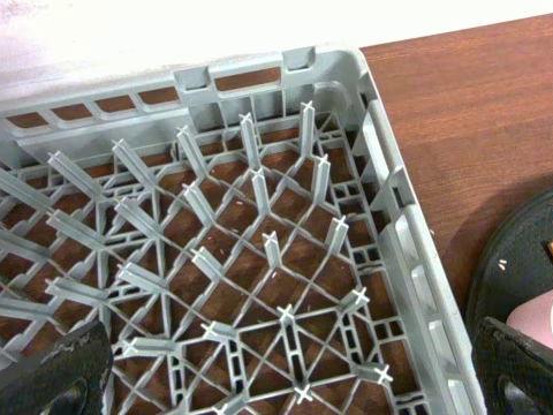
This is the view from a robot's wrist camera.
Which is closer: the spot at 75,318, the spot at 530,22? the spot at 75,318
Checking: how far is the spot at 407,39 from my camera right now? No need to be exact. 459 mm
What depth does the camera see the spot at 137,107 at? No need to be exact. 358 mm
Say which is nearer to the lens: the spot at 403,229 or the spot at 474,143. the spot at 403,229
Tell me the distance between the spot at 530,22 and the spot at 280,378. No need to be exact. 519 mm
